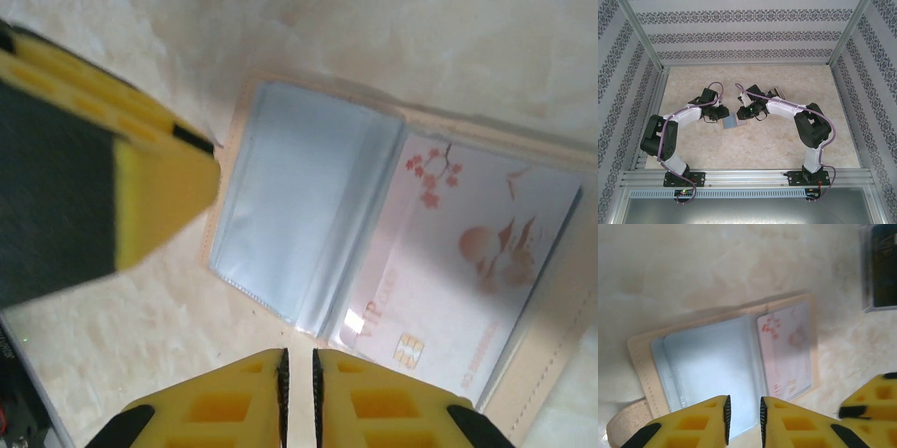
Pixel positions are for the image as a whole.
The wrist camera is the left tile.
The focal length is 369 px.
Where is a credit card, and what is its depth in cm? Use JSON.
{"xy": [467, 280], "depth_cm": 12.3}
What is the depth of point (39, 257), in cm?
8.4
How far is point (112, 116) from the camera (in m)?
0.093
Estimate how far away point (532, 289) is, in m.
0.114
